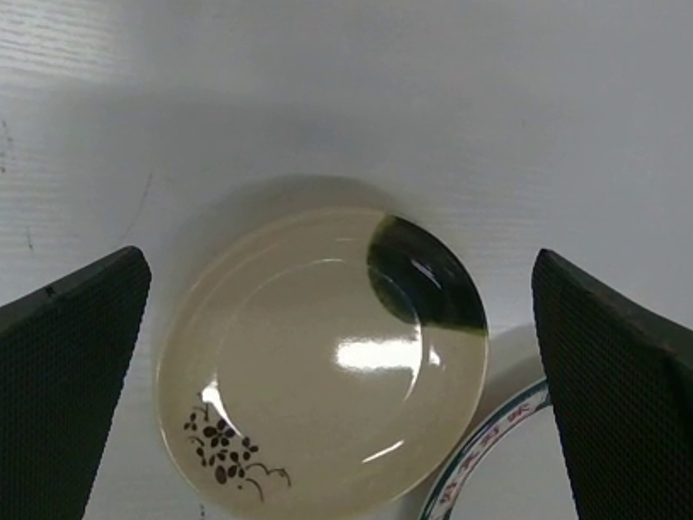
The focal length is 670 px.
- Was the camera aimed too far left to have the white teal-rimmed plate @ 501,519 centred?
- yes
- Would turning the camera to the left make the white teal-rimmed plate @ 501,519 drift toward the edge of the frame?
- yes
